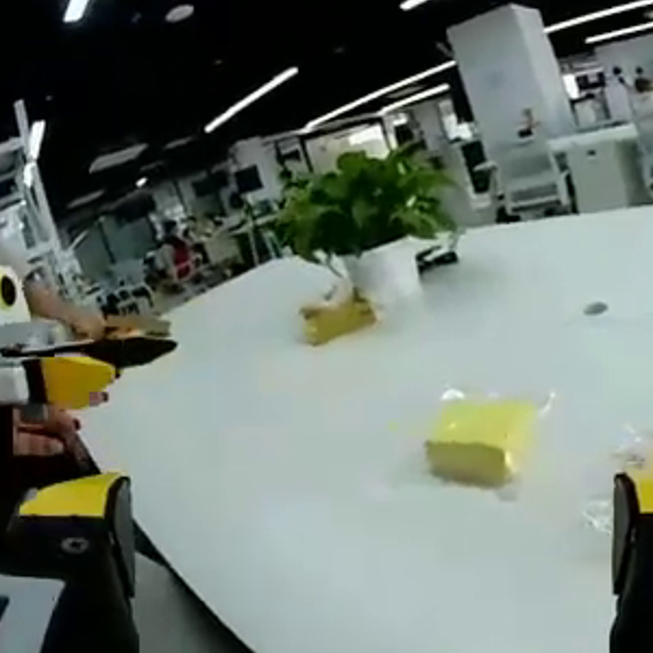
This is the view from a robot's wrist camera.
Q: Grasp planning: width of the green plant at pixel x=371, y=201?
A: ~191 mm.
Q: Looking at this picture, how long is the green plant at pixel x=371, y=201?
A: ~324 mm.
